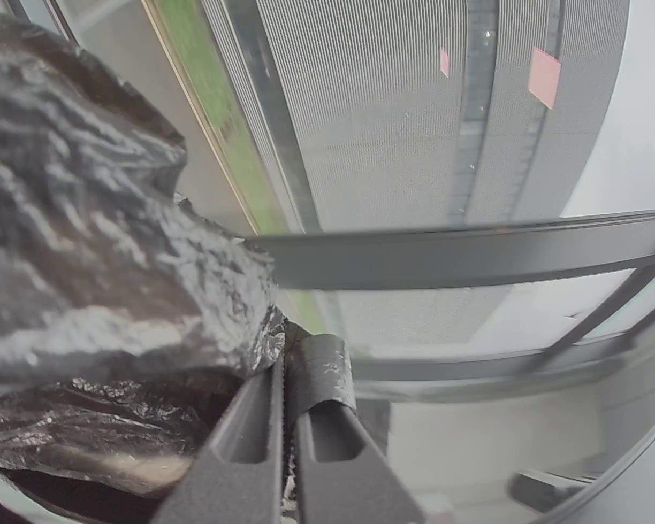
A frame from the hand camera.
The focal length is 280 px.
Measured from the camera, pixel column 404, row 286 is 79 centimeters away.
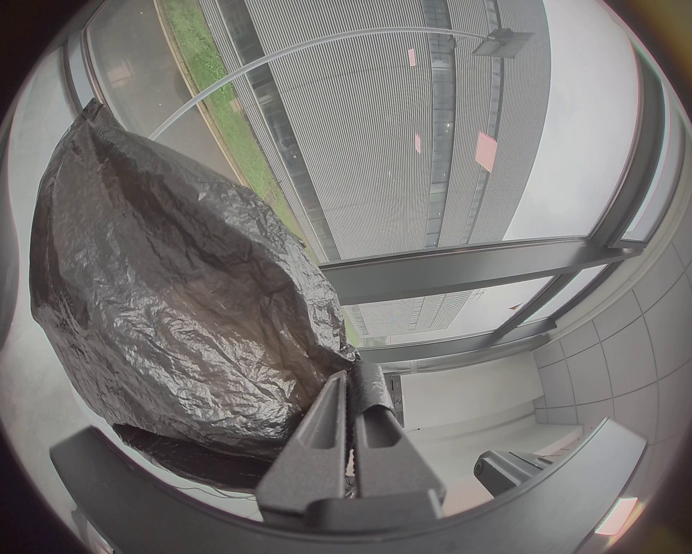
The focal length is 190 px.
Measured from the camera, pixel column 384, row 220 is 62 centimeters away.
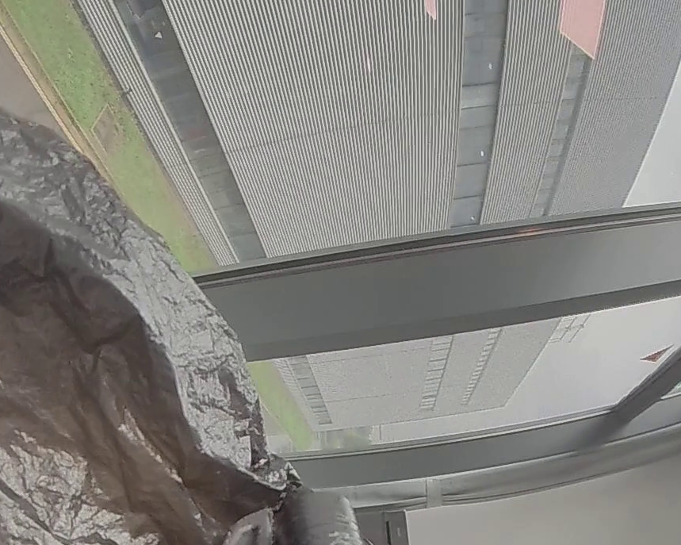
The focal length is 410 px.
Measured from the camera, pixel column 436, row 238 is 77 centimeters away.
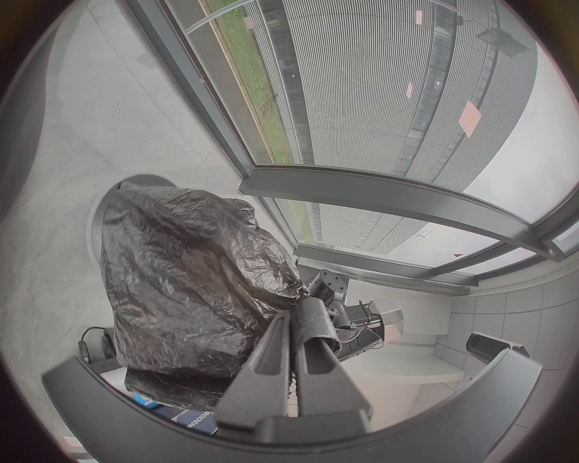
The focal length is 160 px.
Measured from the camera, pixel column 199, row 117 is 47 centimeters away.
